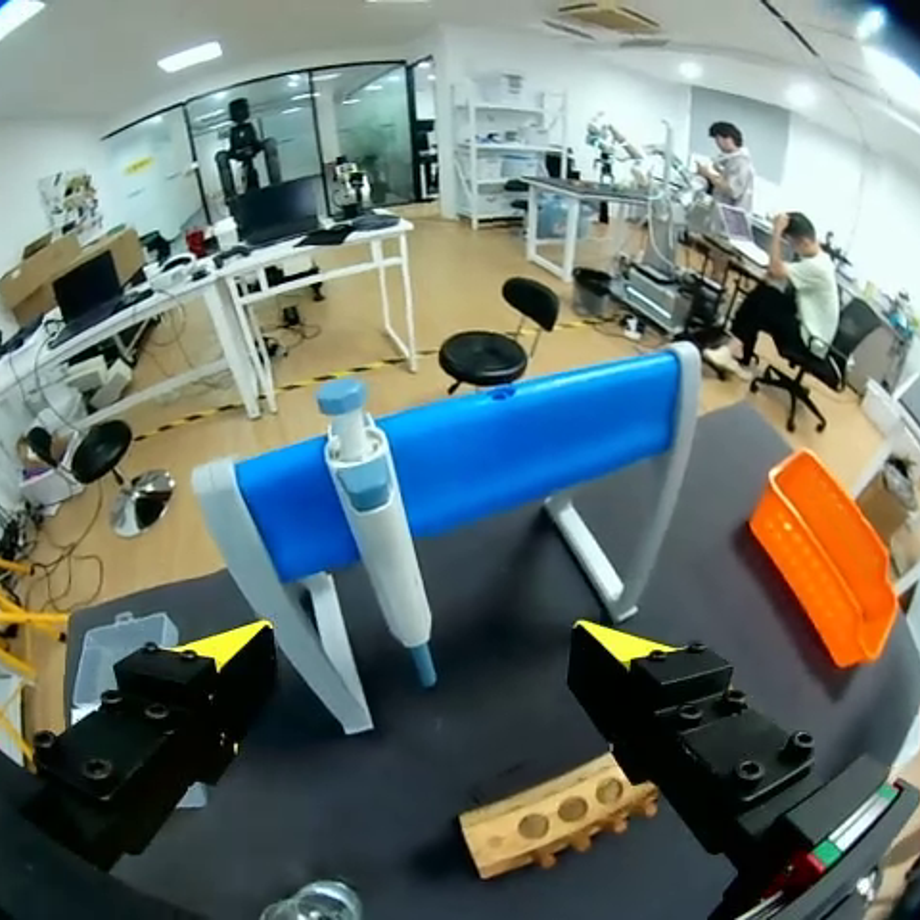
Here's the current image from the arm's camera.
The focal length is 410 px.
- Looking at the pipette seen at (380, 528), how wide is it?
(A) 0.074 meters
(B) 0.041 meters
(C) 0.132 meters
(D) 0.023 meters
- D
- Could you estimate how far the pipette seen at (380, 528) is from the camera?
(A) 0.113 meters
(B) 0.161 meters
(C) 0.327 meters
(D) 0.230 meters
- B
